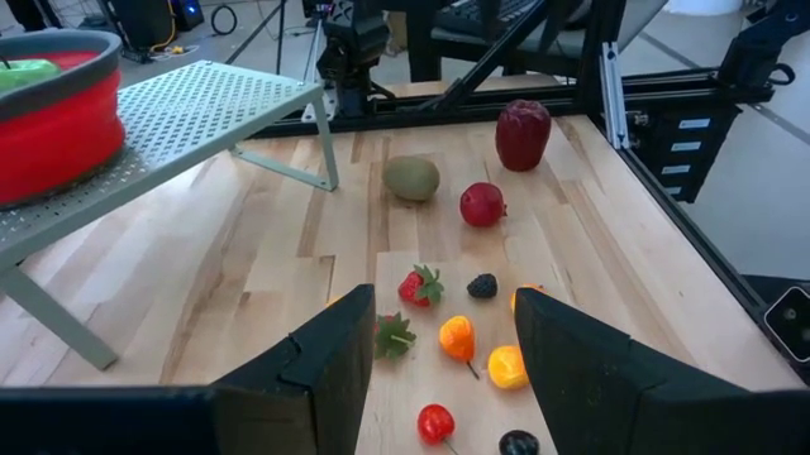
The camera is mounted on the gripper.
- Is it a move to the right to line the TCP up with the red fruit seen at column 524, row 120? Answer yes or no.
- yes
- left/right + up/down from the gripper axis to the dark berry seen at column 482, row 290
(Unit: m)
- right 0.055 m, then down 0.119 m
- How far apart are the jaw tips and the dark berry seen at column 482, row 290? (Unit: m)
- about 0.264 m
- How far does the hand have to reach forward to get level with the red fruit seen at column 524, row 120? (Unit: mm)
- about 401 mm
